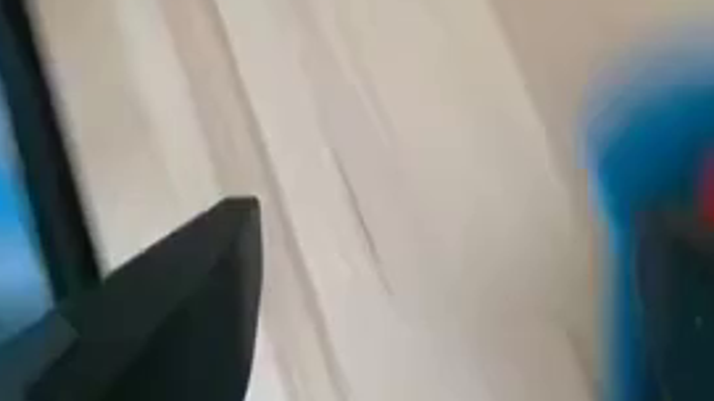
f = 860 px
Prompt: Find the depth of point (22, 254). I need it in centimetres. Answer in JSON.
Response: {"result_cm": 34.7}

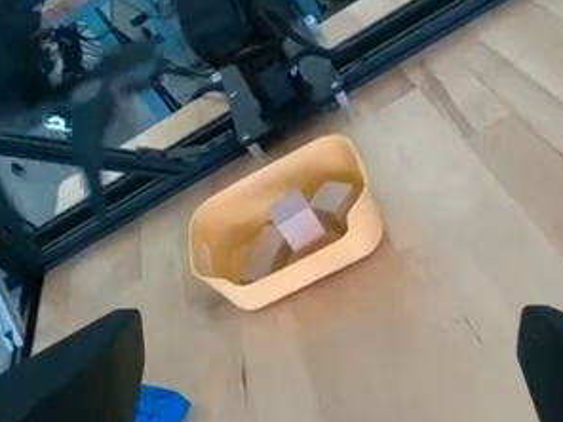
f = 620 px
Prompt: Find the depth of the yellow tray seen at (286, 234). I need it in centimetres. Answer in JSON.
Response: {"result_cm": 47.2}

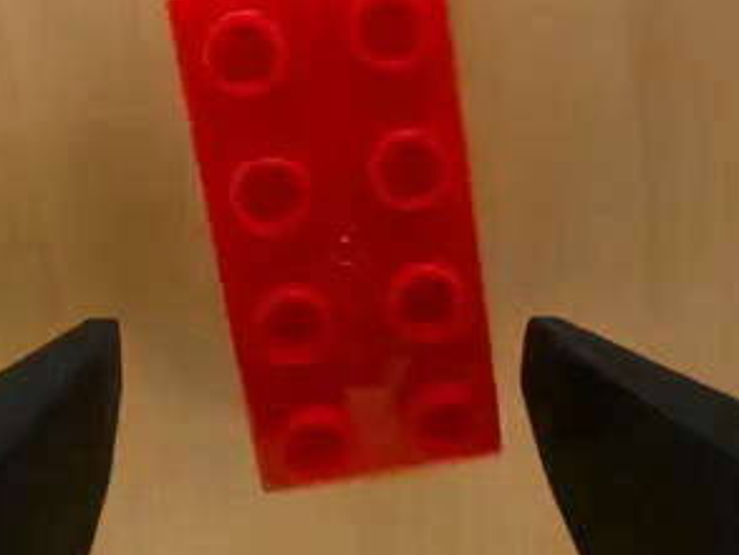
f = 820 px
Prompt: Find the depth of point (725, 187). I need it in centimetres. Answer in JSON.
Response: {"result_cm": 13.5}

